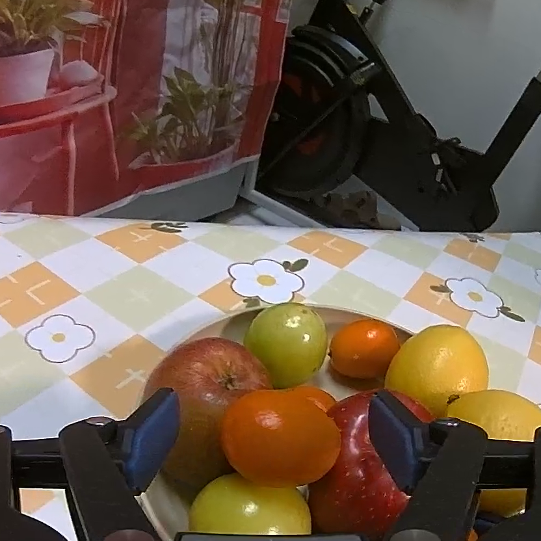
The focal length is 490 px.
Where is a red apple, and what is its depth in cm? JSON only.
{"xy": [207, 371], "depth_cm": 19.8}
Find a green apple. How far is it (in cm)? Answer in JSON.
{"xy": [287, 336], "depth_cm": 25.1}
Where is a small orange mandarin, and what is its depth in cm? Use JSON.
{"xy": [276, 439], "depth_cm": 15.8}
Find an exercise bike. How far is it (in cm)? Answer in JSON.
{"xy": [322, 136], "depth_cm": 128.9}
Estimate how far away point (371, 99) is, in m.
1.22
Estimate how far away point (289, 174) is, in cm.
139.8
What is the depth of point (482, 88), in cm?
121.4
